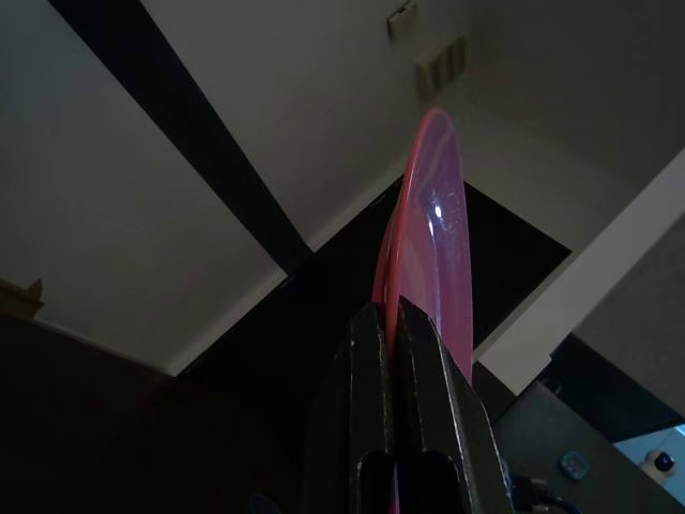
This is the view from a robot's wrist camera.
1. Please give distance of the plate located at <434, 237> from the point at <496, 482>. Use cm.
16.6 cm
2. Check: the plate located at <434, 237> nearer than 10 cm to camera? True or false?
false
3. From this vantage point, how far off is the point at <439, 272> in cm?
22.6 cm
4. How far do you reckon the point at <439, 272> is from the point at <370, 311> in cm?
13.6 cm
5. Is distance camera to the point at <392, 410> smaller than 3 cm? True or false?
false
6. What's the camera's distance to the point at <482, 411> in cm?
7.5 cm
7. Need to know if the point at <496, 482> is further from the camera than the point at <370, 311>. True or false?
false
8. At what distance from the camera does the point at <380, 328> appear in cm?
9.2 cm
